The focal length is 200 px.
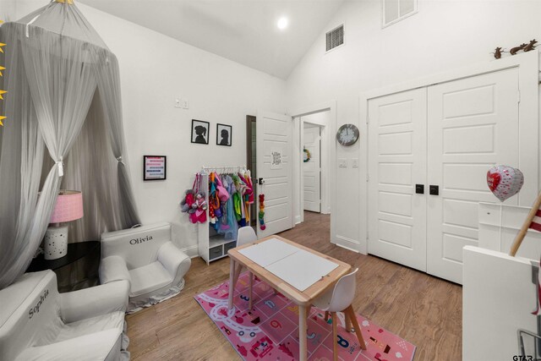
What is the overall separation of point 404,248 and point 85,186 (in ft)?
12.2

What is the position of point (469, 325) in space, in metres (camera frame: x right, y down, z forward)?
(1.09, 0.79, 1.11)

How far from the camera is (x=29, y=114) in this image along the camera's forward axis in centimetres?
146

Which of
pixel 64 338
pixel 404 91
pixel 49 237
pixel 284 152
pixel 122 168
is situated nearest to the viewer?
pixel 64 338

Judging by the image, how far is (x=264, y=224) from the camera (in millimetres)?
3531

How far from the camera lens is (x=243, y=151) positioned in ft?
11.5

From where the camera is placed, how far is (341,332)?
1.62m

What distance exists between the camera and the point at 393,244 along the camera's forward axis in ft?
8.84

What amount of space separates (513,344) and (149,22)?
4.11m

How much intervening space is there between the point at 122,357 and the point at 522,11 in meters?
4.27

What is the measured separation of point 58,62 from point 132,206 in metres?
1.40

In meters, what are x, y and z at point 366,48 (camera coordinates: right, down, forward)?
(1.34, -1.84, 2.83)

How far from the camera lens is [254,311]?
185 cm

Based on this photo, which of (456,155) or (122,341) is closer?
(122,341)

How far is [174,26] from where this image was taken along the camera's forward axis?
8.56 feet

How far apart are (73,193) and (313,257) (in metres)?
2.09

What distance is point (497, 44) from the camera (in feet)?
6.38

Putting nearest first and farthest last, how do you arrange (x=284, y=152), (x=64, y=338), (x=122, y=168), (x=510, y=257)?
(x=510, y=257), (x=64, y=338), (x=122, y=168), (x=284, y=152)

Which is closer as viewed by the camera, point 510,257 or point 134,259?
point 510,257

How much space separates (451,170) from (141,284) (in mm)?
3422

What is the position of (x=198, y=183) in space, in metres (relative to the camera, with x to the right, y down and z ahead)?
(-1.02, 0.05, 2.86)

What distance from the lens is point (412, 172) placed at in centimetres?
249

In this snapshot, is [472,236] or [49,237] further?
[472,236]
